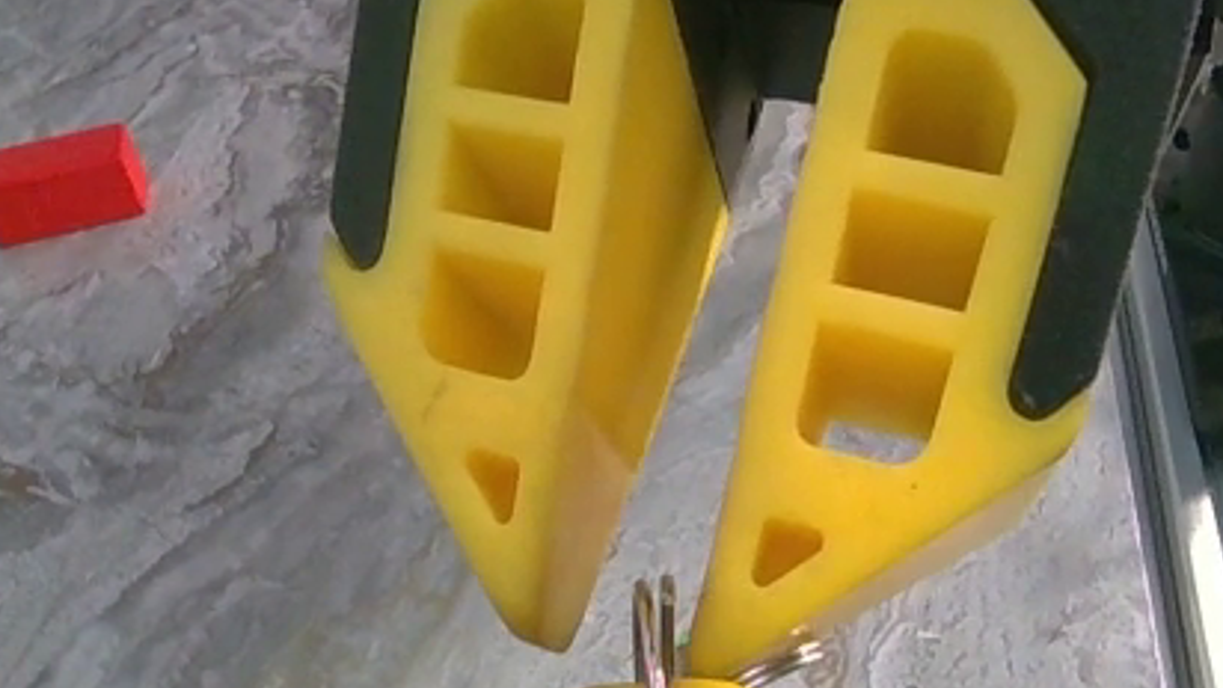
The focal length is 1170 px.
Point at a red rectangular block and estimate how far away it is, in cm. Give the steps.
Location: (69, 182)
Endpoints: (49, 141), (70, 233)
Span in the image = sqrt((70 - 49)^2 + (233 - 141)^2) = 94 px
Real span: about 3.8 cm
Depth = focal length * real span / span in the image = 1170 * 3.8 / 94 = 47.3 cm
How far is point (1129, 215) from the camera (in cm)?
8.6
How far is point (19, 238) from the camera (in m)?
0.470
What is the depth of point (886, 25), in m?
0.090
